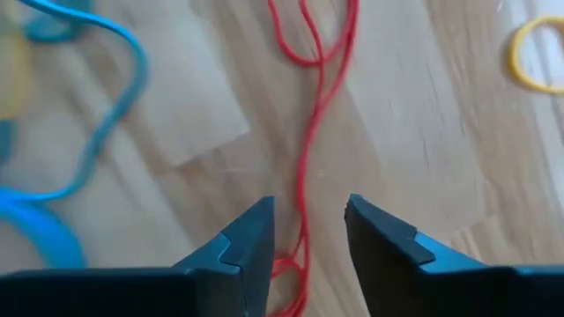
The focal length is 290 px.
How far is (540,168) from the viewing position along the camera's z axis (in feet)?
0.45

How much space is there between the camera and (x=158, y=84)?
10.8cm

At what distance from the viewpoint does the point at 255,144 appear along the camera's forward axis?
11.6 centimetres

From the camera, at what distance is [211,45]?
10.9 centimetres

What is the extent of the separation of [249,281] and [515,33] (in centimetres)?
15.1

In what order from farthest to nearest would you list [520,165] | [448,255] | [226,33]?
1. [520,165]
2. [226,33]
3. [448,255]

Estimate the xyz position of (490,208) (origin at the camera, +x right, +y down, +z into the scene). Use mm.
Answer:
(97, 23, 135)

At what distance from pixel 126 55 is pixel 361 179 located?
10.5 cm

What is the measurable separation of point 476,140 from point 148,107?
0.464ft

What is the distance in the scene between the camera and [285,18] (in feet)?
0.36

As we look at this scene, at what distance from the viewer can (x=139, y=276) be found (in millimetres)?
33

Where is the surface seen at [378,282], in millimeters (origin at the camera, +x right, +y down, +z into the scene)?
(24, 33, 76)

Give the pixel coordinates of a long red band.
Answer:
[302,171]

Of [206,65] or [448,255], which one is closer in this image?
[448,255]

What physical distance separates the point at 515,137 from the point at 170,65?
15.5 centimetres

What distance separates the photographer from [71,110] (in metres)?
0.10

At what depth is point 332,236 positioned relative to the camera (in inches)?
4.96

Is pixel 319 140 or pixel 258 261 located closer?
pixel 258 261
